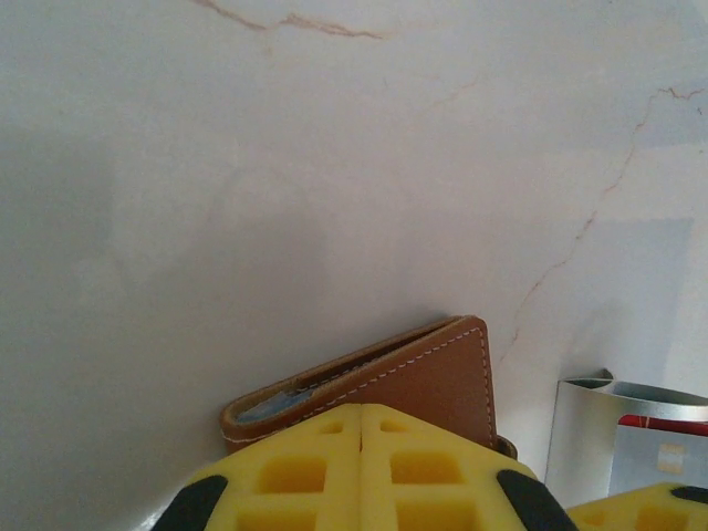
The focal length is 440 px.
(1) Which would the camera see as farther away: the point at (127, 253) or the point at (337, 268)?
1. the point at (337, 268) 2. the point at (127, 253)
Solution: 1. the point at (337, 268)
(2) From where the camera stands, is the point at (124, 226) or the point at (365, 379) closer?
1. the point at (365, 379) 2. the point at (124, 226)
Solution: 2. the point at (124, 226)
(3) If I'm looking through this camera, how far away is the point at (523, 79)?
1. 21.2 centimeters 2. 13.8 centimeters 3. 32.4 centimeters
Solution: 2. 13.8 centimeters
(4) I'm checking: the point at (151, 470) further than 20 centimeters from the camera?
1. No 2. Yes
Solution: 1. No
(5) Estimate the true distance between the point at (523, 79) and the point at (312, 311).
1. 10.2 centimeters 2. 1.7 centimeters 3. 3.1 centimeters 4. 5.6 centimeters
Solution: 1. 10.2 centimeters
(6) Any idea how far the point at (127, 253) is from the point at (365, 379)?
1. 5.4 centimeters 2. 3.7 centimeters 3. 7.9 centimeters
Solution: 1. 5.4 centimeters
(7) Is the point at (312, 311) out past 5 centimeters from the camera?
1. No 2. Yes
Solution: 2. Yes
